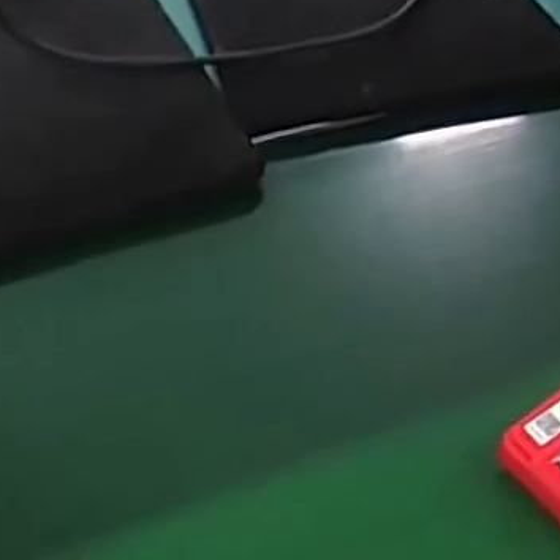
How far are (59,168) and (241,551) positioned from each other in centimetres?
33.1

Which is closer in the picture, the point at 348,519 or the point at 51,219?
the point at 348,519

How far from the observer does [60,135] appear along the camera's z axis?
27.45 inches

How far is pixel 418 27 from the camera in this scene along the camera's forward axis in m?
0.767

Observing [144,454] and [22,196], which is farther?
[22,196]

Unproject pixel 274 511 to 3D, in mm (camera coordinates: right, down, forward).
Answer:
(-1, 99, 465)

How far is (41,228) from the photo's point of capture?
2.295 feet

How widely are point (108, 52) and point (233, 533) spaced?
1.197ft

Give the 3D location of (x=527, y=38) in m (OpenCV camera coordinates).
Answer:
(0.179, -0.175, 0.730)

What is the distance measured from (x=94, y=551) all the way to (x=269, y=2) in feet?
1.501

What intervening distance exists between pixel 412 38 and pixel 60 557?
0.456 metres

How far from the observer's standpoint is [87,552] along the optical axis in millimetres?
468

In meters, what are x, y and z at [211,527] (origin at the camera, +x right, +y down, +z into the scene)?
(-0.028, 0.105, 0.468)

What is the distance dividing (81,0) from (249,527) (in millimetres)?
427

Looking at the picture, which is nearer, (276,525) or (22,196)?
(276,525)

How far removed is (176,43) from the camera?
73.0cm

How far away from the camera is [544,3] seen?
758 millimetres

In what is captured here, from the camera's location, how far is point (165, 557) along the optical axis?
46.3 centimetres

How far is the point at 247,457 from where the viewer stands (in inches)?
19.11

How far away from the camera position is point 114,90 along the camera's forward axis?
69.8 cm

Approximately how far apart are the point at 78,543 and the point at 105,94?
1.073 feet
